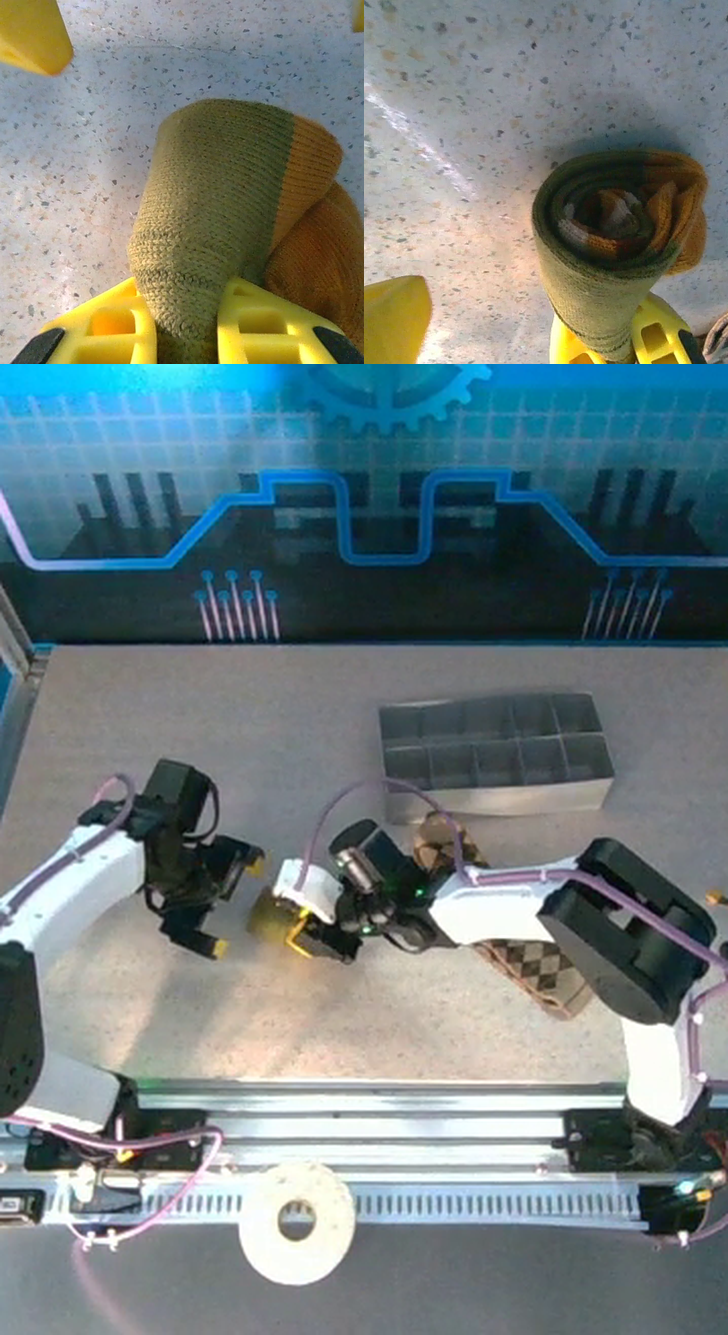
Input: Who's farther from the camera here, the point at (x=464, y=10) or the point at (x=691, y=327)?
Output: The point at (x=691, y=327) is further away.
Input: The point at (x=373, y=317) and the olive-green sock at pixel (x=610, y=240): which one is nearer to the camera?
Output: The closer one is the point at (x=373, y=317).
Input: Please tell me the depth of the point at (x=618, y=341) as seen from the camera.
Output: 14 centimeters or so.
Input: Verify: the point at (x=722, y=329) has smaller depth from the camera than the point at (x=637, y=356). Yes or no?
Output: No
